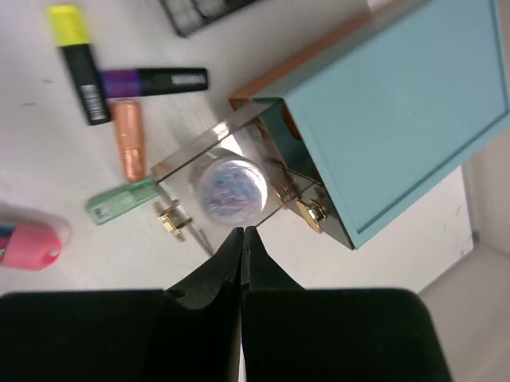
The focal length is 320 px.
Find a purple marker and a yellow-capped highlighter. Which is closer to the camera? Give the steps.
Purple marker: at (121, 83), depth ≈ 30.1 cm
Yellow-capped highlighter: at (66, 19), depth ≈ 27.3 cm
Comparison: 27.3 < 30.1
Closer: yellow-capped highlighter
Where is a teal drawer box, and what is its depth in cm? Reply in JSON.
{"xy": [399, 95], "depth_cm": 27.0}
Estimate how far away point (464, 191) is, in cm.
56.6
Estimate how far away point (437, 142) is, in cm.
30.2
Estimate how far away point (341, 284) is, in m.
0.504
